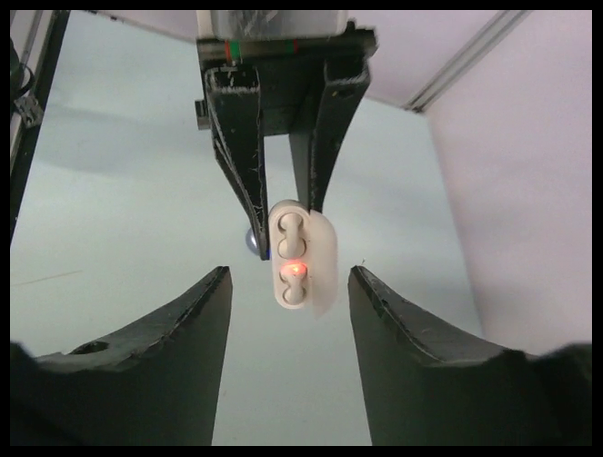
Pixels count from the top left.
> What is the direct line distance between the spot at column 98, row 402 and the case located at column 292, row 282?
6.7 in
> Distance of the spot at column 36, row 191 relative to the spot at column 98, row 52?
9.7 in
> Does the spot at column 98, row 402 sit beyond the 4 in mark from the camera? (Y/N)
N
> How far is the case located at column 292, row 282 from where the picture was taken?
8.6 in
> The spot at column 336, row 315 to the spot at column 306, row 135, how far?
15.9 in
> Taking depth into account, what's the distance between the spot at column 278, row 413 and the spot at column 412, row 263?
13.4 in
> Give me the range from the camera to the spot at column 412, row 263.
26.6 in
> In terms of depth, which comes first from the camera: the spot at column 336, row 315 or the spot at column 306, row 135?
The spot at column 306, row 135
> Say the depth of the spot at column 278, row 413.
18.5 in
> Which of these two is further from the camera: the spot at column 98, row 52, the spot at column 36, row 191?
The spot at column 98, row 52
